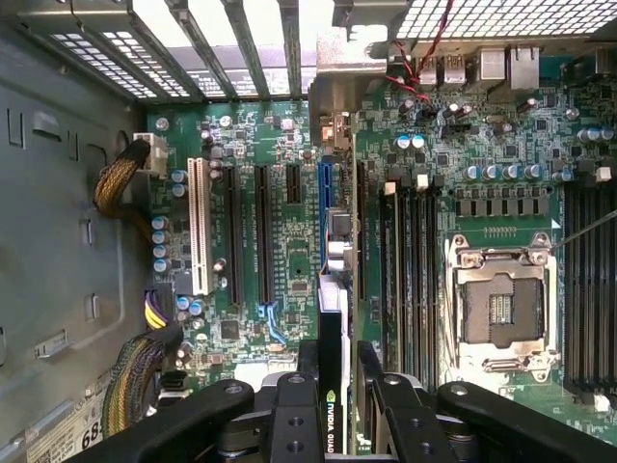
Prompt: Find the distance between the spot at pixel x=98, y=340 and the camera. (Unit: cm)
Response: about 19.8cm

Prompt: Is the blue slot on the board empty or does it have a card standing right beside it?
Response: A card stands beside it

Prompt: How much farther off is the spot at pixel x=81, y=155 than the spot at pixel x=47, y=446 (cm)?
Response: about 2.7cm

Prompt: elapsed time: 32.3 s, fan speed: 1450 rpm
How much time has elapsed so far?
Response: 32.3 s

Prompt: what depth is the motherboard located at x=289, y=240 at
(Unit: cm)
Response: about 25.0cm

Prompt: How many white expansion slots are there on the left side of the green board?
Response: There is one long white slot.

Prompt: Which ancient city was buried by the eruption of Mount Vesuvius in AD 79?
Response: Pompeii

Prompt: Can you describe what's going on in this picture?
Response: A black gripper reaches into an open computer case and holds a card marked NVIDIA Quadro. Around it is a green circuit board with long slots, a square metal processor socket on the right, and bundles of cables on the left.

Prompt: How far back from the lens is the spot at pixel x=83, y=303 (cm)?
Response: about 18.6cm

